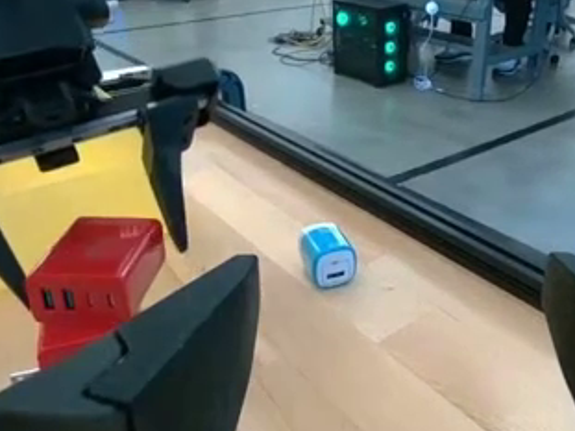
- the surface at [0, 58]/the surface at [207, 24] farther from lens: the surface at [207, 24]
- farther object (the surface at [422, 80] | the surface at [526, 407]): the surface at [422, 80]
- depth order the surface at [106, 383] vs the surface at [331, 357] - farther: the surface at [331, 357]
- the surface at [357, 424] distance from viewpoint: 0.298 meters
